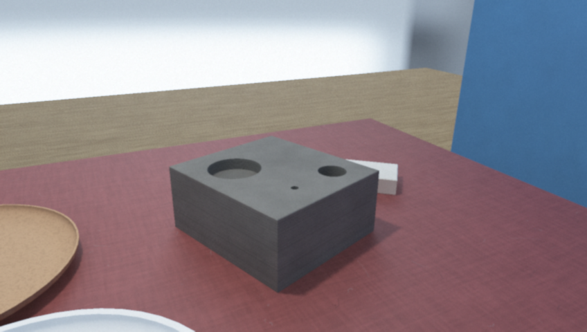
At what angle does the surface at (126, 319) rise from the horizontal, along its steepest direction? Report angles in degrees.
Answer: 80
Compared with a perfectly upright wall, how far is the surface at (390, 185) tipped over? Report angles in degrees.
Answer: 0
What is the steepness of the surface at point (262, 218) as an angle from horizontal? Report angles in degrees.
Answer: 90
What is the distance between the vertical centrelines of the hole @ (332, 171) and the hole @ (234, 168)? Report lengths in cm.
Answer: 8
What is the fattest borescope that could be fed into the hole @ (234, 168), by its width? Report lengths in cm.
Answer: 5
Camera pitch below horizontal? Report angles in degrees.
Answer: 22
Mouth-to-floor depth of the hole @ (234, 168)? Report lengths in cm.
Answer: 1
